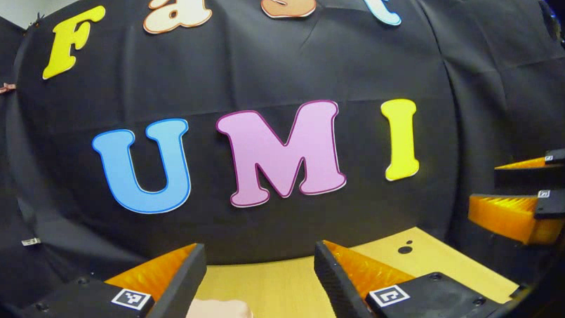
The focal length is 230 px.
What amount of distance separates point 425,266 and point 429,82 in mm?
765

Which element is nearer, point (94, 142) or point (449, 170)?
point (94, 142)

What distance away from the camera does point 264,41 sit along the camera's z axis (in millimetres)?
612

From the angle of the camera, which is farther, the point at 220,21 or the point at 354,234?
the point at 354,234

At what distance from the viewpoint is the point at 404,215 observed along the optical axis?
2.558 ft

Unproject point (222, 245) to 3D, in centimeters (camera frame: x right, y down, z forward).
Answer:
(-19.4, 33.1, 69.2)

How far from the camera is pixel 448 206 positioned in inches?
31.80

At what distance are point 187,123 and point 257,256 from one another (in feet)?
1.787

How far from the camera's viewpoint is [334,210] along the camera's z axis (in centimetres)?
71.1

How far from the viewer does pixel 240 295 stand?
1.953 ft

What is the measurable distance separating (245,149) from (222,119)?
11.8 cm

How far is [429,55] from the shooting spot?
69.9 cm

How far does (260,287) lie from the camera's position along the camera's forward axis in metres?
0.639

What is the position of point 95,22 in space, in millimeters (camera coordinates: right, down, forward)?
(-718, -589, 483)

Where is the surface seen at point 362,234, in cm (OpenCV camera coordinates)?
(29.3, 31.2, 75.2)

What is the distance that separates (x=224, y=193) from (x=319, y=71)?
1.663 ft

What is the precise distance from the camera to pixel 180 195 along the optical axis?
2.020 ft

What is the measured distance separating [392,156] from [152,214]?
0.829m

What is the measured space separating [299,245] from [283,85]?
0.584m

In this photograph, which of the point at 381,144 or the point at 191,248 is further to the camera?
the point at 381,144

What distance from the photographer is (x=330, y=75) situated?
0.654 m

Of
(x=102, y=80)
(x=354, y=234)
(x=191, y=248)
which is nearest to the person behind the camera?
(x=191, y=248)

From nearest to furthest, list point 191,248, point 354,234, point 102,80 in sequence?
point 191,248 < point 102,80 < point 354,234
